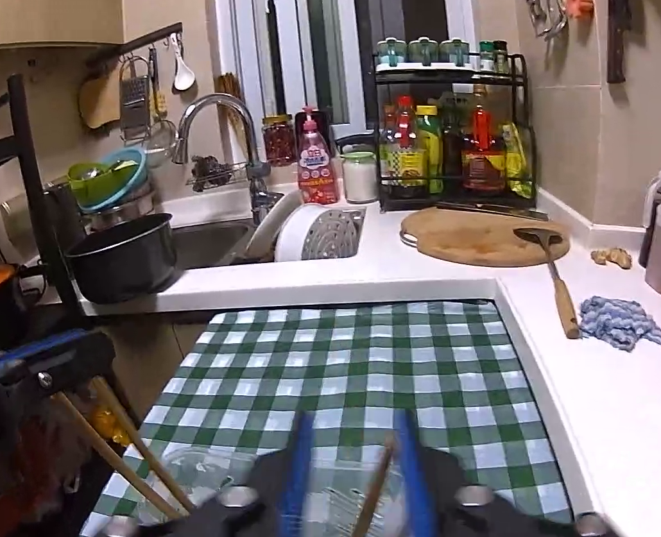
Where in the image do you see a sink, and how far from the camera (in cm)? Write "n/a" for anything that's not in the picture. (213, 240), 101.0cm
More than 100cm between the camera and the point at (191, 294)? no
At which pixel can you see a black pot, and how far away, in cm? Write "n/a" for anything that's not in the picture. (123, 259), 62.1cm
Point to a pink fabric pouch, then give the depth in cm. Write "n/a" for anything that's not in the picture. n/a
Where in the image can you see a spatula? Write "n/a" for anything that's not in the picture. (558, 286)
